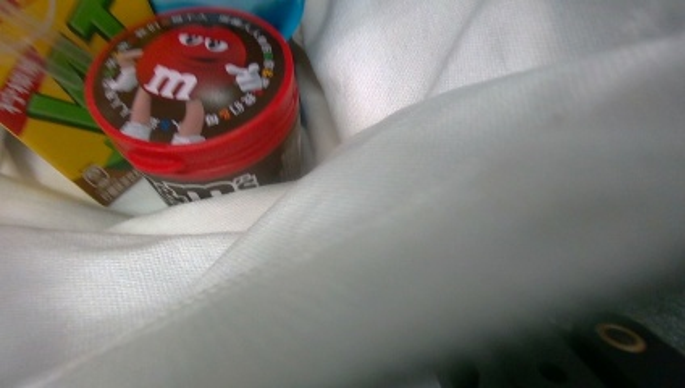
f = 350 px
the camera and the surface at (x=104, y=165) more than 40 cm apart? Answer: Nope.
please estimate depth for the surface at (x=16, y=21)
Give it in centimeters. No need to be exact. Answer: 10
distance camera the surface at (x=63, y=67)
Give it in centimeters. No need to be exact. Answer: 12
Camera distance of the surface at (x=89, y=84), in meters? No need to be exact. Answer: 0.11
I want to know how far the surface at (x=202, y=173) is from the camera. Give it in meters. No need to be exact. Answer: 0.11
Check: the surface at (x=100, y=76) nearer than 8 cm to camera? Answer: Nope.
